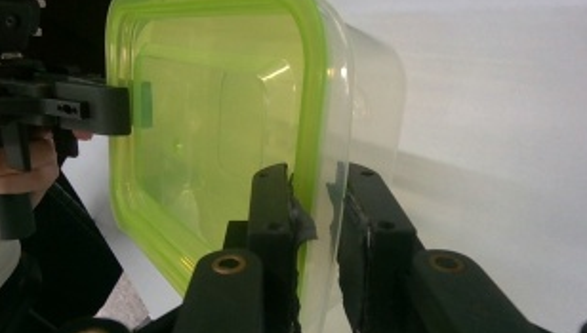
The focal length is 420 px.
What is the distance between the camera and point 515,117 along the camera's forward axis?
0.16 m

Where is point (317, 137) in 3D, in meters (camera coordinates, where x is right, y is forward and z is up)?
(0.005, 0.088, 0.006)

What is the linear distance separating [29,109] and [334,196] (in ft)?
0.58

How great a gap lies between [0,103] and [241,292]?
192 millimetres

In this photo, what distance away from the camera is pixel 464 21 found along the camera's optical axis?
0.19 metres

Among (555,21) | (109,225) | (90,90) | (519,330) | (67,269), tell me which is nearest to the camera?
(519,330)

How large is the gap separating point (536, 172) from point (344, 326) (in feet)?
0.30

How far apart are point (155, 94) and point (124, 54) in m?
0.03

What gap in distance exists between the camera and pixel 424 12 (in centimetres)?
20.7

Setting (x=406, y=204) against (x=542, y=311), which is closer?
(x=542, y=311)

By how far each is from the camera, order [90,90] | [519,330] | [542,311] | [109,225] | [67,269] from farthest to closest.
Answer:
[67,269] > [109,225] > [90,90] > [542,311] > [519,330]

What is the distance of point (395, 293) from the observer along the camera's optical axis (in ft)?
0.25

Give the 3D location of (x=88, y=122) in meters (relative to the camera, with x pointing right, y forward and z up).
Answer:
(-0.102, 0.202, 0.022)

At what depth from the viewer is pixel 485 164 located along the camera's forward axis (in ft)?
0.52

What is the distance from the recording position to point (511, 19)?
0.571ft

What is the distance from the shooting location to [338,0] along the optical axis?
0.26 m

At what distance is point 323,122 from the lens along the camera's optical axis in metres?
0.09

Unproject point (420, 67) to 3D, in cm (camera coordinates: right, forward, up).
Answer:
(5.9, 19.6, 4.6)

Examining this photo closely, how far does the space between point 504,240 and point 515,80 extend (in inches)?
2.48

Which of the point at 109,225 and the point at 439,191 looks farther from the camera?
the point at 109,225

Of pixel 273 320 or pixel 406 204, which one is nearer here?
pixel 273 320

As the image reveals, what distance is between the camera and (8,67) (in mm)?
229

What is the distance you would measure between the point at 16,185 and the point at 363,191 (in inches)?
9.60
